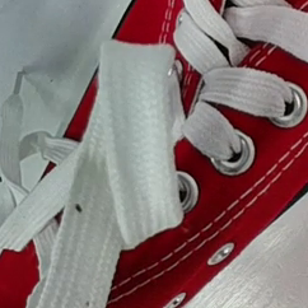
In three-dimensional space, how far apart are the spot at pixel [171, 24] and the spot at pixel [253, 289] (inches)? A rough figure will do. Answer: 4 in
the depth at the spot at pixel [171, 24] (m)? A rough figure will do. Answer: 0.13 m
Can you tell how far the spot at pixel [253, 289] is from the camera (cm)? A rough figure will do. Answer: 15 cm
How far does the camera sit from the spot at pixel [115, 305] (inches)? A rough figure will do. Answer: 4 in
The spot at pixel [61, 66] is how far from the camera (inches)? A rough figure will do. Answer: 7 in
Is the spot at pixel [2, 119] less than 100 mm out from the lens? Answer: nope
